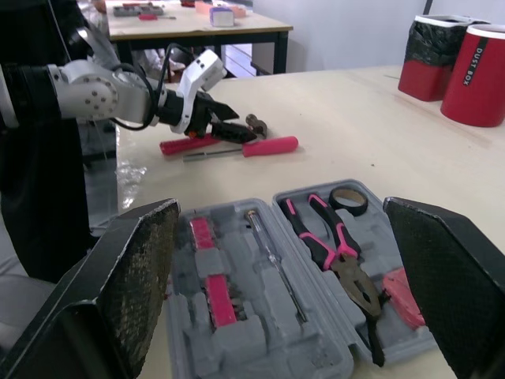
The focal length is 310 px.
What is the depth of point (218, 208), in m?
0.33
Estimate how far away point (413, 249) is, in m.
0.09
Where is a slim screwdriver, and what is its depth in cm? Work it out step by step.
Location: (281, 145)
Edge pixels: (183, 159), (298, 143)
Apparent size = √((298 - 183)² + (159 - 143)²) = 116 px
Physical size ≈ 17.1 cm
Distance = focal length × physical size / apparent size = 310 × 17.1 / 116 = 45.7 cm
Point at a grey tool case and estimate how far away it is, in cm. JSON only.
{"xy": [267, 345], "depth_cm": 22.1}
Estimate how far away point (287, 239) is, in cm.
29.7
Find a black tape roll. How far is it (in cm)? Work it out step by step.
Location: (358, 197)
Edge pixels: (331, 194), (367, 207)
Apparent size = √((367 - 331)² + (207 - 194)²) = 38 px
Physical size ≈ 4.2 cm
Distance = focal length × physical size / apparent size = 310 × 4.2 / 38 = 34.3 cm
